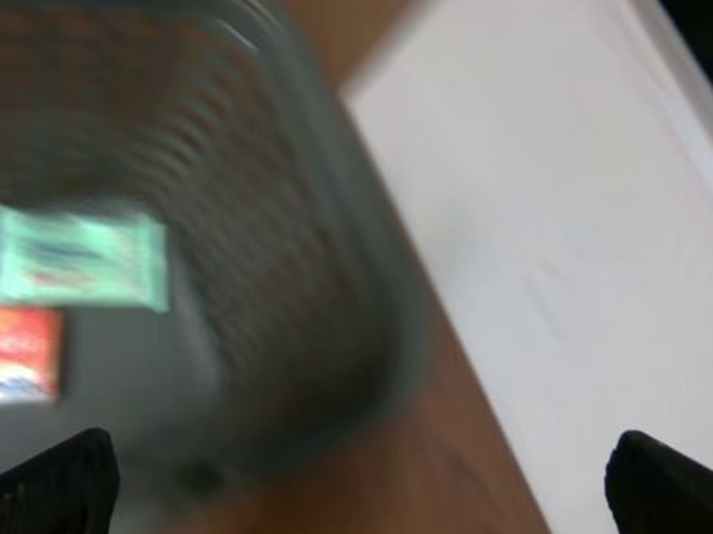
Depth estimate for point (233, 205), please. In centimeters, please.
About 42.9cm.
Find the small red packet and give the pixel.
(4, 353)
Taking depth into account, what's the distance between point (540, 120) and point (197, 258)? In centimeters, please.
They're about 38.1cm apart.
